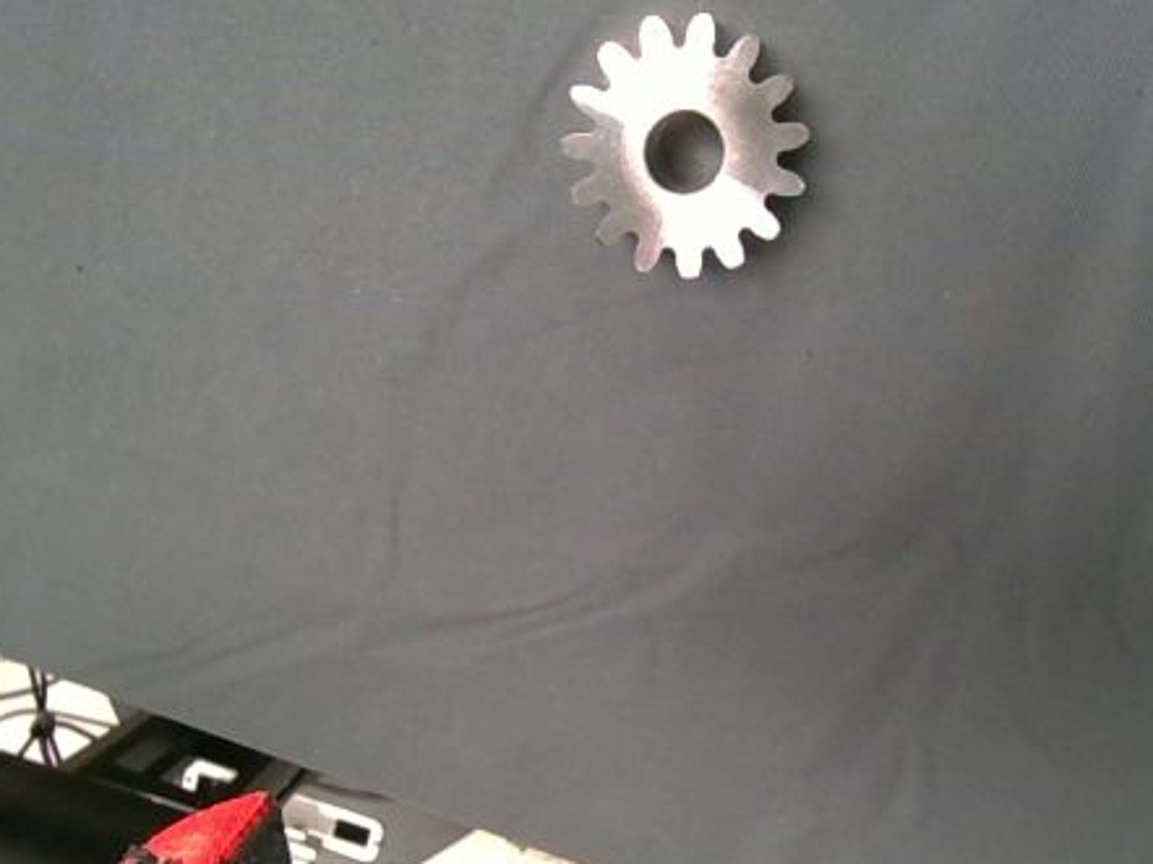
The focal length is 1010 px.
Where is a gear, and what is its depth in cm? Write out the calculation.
Position in the image: (676, 82)
Edges: (605, 43), (750, 232)
Span in pixels = √((750 - 605)² + (232 - 43)²) = 238 px
Actual span ≈ 4.5 cm
Depth = focal length · actual span / span in pixels = 1010 · 4.5 / 238 = 19.1 cm
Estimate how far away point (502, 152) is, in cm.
22.9
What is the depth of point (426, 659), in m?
0.30
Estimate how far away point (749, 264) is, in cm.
23.7
